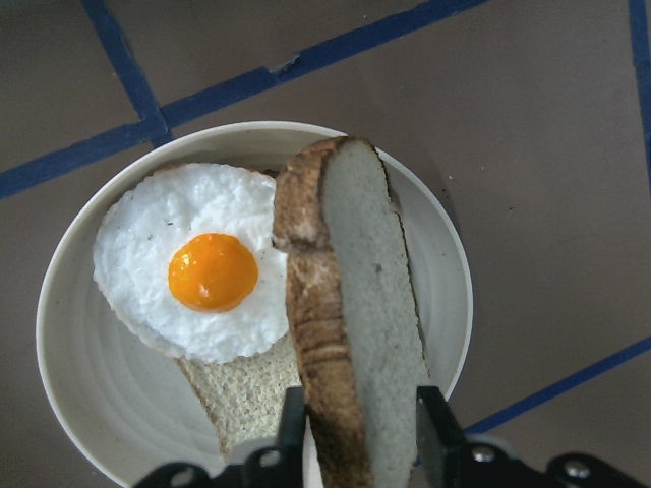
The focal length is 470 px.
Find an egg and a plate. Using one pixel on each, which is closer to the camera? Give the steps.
Egg: at (190, 271), depth: about 19.2 cm
Plate: at (127, 407), depth: about 22.9 cm
Depths: 19.2 < 22.9
Answer: egg
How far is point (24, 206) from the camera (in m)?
0.203
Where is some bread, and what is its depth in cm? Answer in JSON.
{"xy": [351, 305], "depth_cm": 13.8}
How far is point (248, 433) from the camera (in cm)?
23.7
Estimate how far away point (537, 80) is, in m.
0.238
